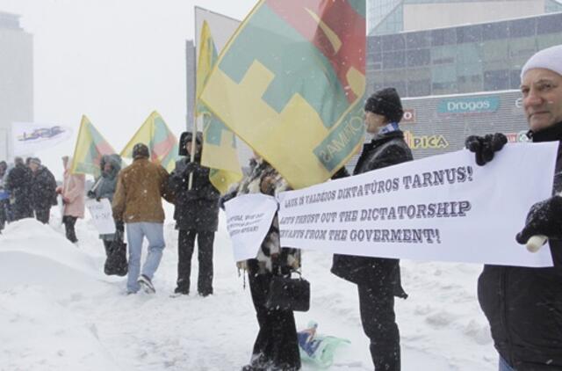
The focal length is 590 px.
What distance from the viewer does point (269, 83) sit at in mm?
3566

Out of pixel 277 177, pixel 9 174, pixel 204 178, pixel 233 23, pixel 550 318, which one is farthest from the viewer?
pixel 9 174

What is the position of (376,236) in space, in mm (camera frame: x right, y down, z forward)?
(444, 235, 2754)

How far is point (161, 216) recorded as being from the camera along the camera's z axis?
7.52 metres

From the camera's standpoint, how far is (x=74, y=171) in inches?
420

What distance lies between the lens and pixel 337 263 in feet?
10.8

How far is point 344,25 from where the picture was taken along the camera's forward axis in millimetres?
3654

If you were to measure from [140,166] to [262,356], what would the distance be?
3798 mm

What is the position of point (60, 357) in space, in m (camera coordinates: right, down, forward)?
(-1.43, 1.11, 3.83)

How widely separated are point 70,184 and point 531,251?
1120 centimetres

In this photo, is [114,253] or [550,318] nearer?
[550,318]

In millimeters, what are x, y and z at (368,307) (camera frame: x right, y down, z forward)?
(480, 668, 3250)

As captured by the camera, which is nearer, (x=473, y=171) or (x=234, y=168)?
(x=473, y=171)

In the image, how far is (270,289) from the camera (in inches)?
154

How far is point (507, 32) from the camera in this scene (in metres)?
44.2

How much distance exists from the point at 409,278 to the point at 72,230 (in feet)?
25.0

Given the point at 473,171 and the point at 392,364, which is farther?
the point at 392,364

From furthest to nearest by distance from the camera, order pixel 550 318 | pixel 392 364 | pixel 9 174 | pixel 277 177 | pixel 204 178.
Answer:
1. pixel 9 174
2. pixel 204 178
3. pixel 277 177
4. pixel 392 364
5. pixel 550 318

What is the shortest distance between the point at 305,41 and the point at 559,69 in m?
1.92

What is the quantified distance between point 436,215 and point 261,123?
59.1 inches

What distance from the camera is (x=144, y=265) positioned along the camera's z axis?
7496 millimetres

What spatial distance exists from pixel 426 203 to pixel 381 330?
111cm

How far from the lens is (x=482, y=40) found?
45062 millimetres
